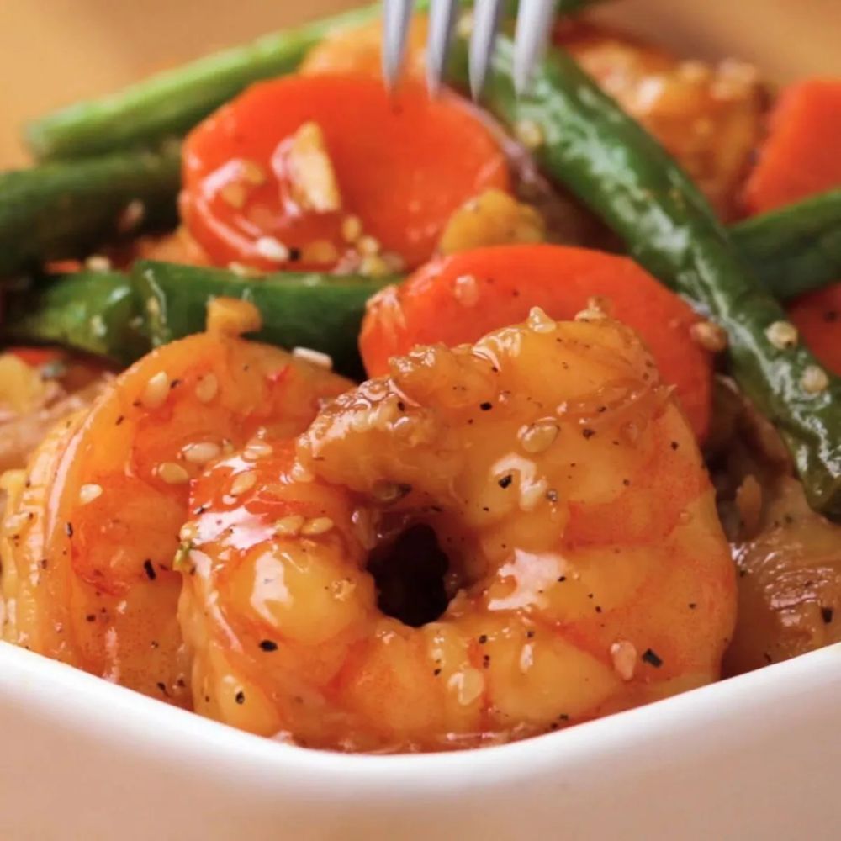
Say how much deeper the chopped garlic at (313,171) sits than the shrimp at (461,552). Answer: 4.7 centimetres
Say how much deeper the surface at (839,263) sits than the surface at (475,431). Answer: 5.1 centimetres
Say how much deeper the surface at (752,584) sits than the surface at (384,410). Answer: 2.3 centimetres
What distance separates the sliced carrot at (543,285) from the camera? Answer: 16.4 centimetres
How much distance lies between the shrimp at (461,552) and the chopped garlic at (313,171), point to point? Answer: 6.3 centimetres
The sliced carrot at (543,285) from the surface at (384,410), distance? Answer: 3.9 centimetres
